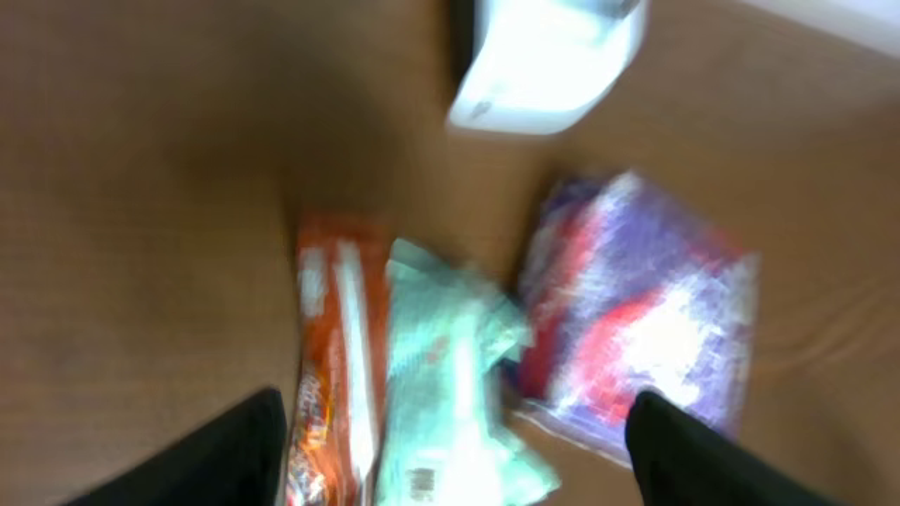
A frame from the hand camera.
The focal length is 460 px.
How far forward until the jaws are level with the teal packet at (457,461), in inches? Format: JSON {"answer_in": 2.5}
